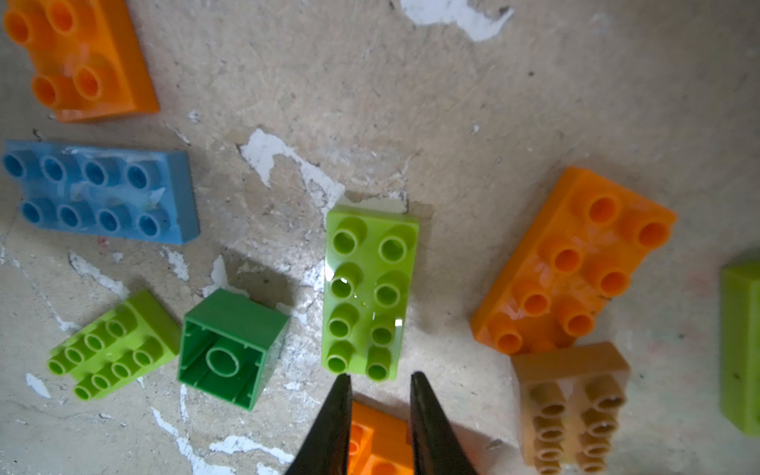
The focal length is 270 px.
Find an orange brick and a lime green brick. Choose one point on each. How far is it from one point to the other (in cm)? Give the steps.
Orange brick: at (597, 228), depth: about 8.0 cm
Lime green brick: at (370, 251), depth: about 9.2 cm
Difference across the image: about 6.9 cm
Depth difference = 9.2 - 8.0 = 1.2 cm
Distance = sqrt(difference across the image^2 + depth difference^2) = sqrt(6.9^2 + 1.2^2) = 7.0 cm
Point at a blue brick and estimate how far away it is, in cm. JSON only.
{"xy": [93, 190], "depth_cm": 9.8}
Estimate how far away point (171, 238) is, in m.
0.100
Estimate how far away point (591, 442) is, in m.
0.095
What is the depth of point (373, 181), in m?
0.095
